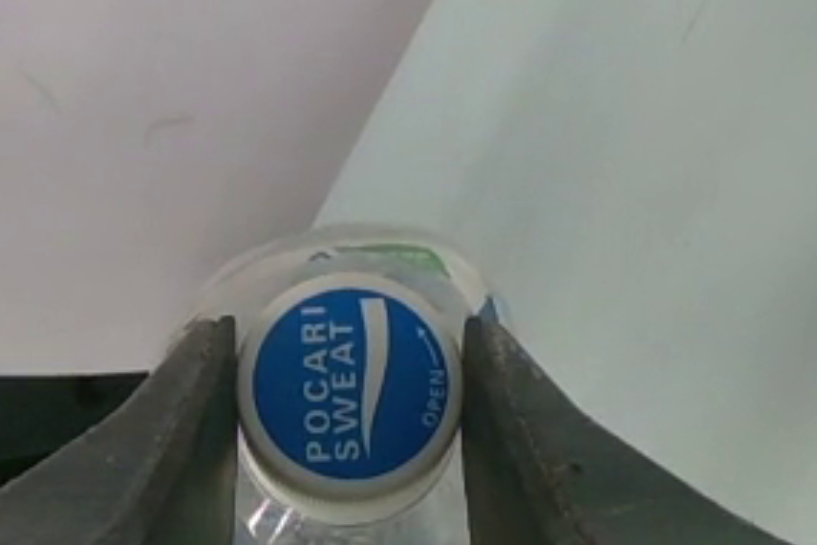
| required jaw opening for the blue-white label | 2.3 centimeters |
